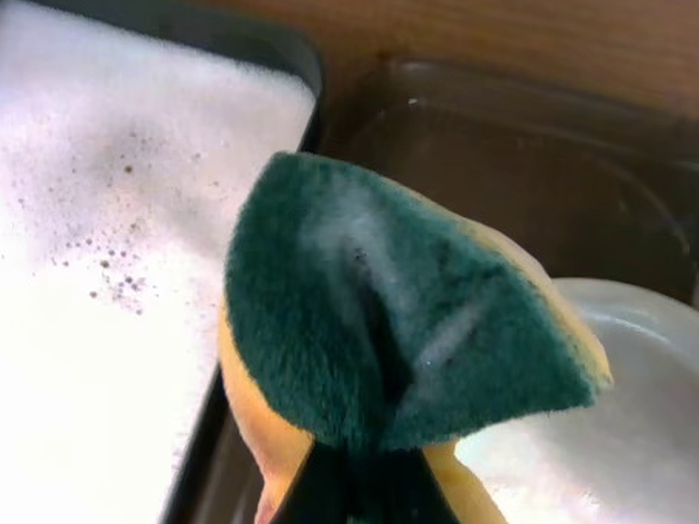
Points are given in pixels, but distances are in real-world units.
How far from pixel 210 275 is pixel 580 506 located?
0.575ft

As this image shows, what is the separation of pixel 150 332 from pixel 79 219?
61 millimetres

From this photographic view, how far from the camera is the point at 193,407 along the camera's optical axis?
198 mm

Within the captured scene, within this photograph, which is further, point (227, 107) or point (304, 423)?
point (227, 107)

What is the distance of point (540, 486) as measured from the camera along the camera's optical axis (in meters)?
0.193

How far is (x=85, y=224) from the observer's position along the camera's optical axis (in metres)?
0.221

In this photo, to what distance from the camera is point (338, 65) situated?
0.813 ft

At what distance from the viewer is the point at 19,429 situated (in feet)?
0.660

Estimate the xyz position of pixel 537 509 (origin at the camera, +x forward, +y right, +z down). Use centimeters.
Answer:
(19.2, 7.4, 9.7)

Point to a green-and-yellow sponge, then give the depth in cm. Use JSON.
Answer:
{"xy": [400, 315], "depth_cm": 8.0}

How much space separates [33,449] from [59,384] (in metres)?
0.026

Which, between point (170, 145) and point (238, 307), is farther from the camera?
point (170, 145)

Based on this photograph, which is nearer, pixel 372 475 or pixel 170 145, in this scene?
pixel 372 475

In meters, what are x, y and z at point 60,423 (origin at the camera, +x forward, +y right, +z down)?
(0.201, -0.114, 0.064)

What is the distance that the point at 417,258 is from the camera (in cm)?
8.0

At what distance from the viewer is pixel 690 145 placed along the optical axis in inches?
8.91

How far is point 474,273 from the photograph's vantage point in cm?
8.0

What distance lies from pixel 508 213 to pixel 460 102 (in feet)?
0.194
